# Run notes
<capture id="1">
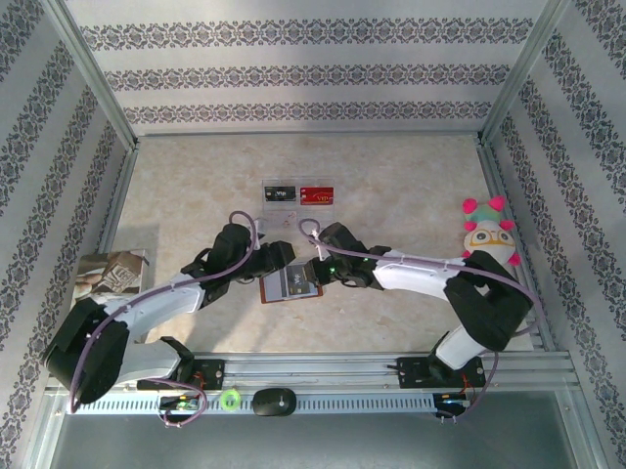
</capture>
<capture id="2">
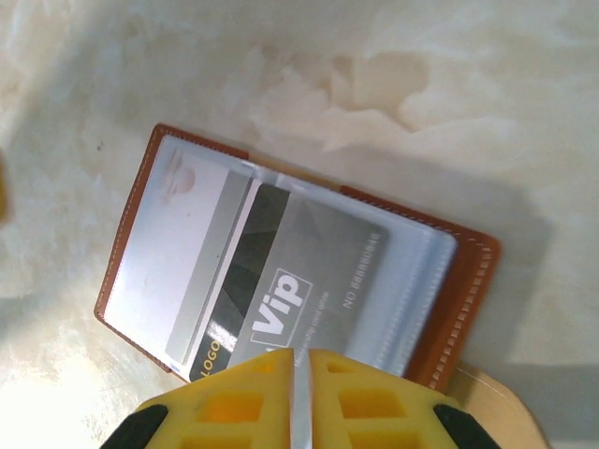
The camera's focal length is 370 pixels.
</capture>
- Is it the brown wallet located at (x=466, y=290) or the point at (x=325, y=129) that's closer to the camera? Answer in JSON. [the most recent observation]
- {"value": "brown wallet located at (x=466, y=290)"}
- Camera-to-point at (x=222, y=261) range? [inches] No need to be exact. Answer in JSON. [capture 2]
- {"value_in": 6}
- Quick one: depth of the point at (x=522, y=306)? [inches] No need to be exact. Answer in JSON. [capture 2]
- {"value_in": 4}
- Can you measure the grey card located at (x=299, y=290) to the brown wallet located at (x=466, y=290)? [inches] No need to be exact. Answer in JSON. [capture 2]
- {"value_in": 2}
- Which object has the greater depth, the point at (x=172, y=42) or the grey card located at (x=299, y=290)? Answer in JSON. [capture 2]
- {"value": "point at (x=172, y=42)"}
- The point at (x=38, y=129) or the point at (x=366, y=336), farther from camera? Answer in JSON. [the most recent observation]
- {"value": "point at (x=38, y=129)"}
